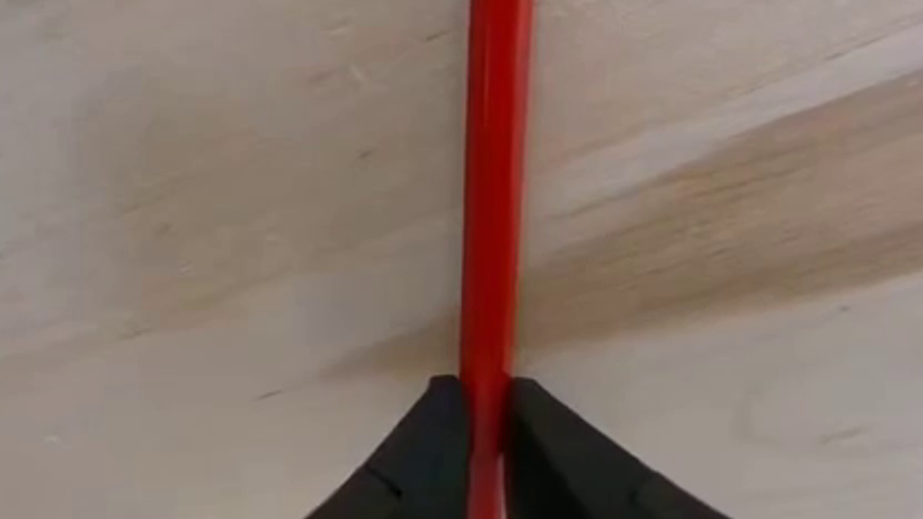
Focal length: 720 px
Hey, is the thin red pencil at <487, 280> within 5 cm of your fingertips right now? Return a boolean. true
